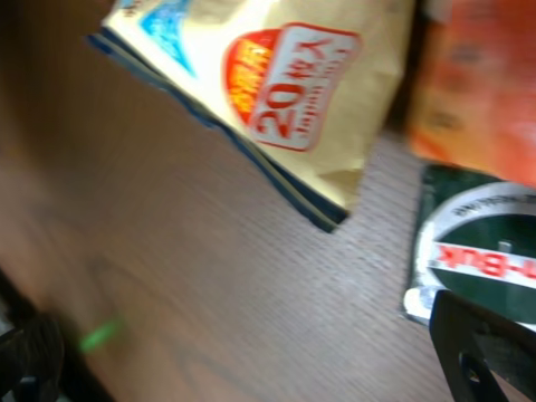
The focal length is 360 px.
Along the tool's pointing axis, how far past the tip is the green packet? 20 mm
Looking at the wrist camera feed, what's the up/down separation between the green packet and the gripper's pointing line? up: 12 mm
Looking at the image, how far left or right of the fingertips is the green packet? right: 81 mm
